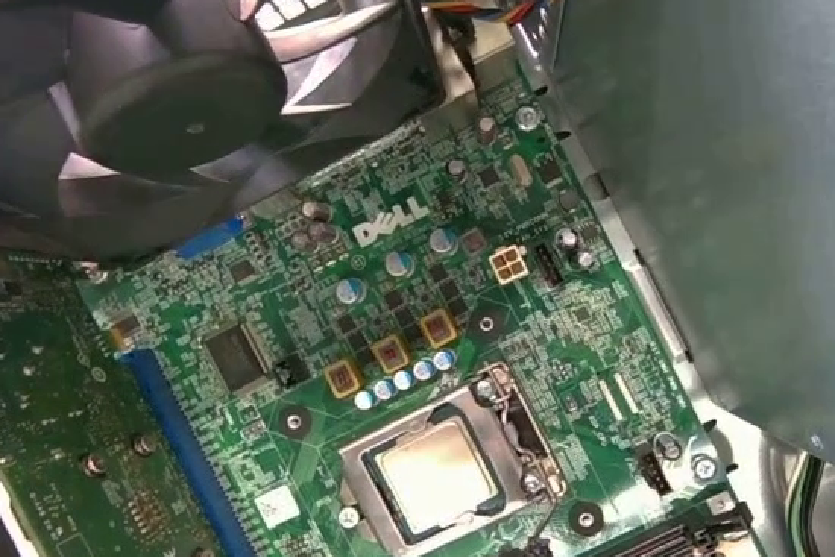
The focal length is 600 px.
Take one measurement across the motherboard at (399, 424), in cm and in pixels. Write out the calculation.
True size ≈ 18.3 cm
Endpoints: (41, 553), (655, 333)
Apparent size = sqrt((655 - 41)^2 + (553 - 333)^2) = 652 px
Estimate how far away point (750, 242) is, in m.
0.12
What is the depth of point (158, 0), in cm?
9.2
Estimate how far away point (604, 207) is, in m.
0.21
